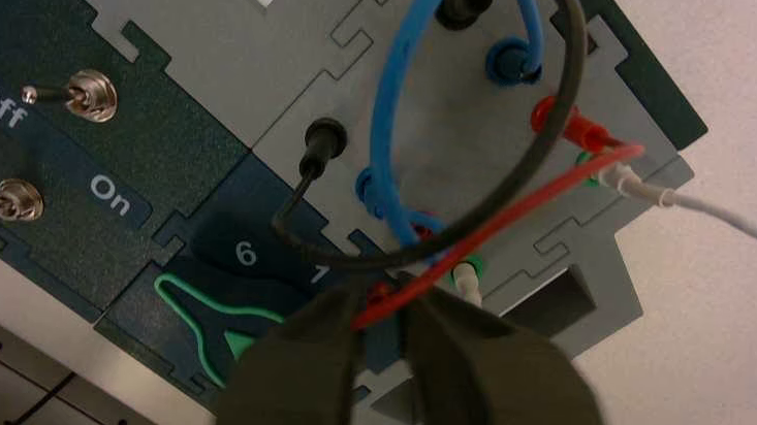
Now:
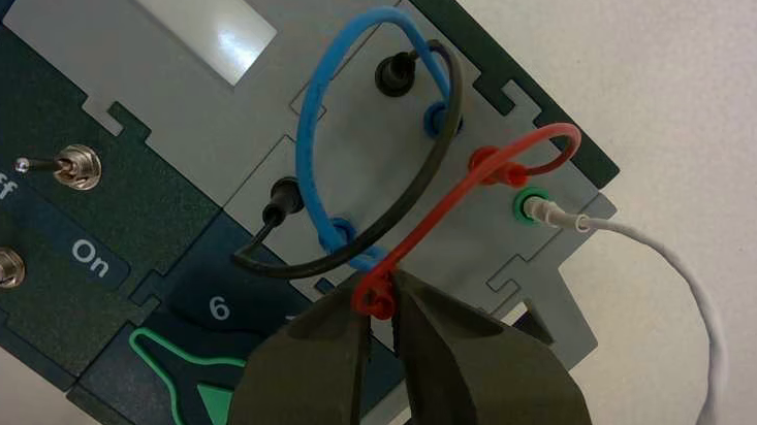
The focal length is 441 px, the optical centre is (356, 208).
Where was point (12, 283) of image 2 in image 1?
[31, 216]
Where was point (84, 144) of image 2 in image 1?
[96, 70]
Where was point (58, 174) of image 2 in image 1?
[70, 105]
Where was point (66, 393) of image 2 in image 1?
[93, 325]
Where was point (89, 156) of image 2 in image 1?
[103, 84]
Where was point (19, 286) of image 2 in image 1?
[38, 219]
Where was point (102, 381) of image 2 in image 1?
[128, 316]
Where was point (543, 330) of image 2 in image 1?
[587, 296]
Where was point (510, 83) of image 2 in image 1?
[596, 19]
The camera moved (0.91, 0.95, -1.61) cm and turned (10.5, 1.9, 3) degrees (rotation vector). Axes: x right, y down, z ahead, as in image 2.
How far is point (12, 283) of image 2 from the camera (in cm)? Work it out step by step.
Match in image 1: (31, 216)
Lens distortion: small
With the camera's turn undone = (31, 216) rotated by (-10.5, -1.9, -3) degrees = (3, 318)
Shift in y = 318 - 283 = 35 px
Pixels from centre = 318 - 208 = 110 px
Depth = (focal length * move down - pixels from centre * move ahead) / shift = (441 * 0.95 - 110 * (-1.61)) / 35 = (418.95 - (-177.1)) / 35 = 596.05 / 35 = 17.0 cm
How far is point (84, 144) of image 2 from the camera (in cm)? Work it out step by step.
Match in image 1: (96, 70)
Lens distortion: small
With the camera's turn undone = (96, 70) rotated by (-10.5, -1.9, -3) degrees = (81, 167)
Shift in y = 167 - 144 = 23 px
Pixels from centre = 167 - 208 = -41 px
Depth = (focal length * move down - pixels from centre * move ahead) / shift = (441 * 0.95 - (-41) * (-1.61)) / 23 = (418.95 - 66.01) / 23 = 352.94 / 23 = 15.3 cm
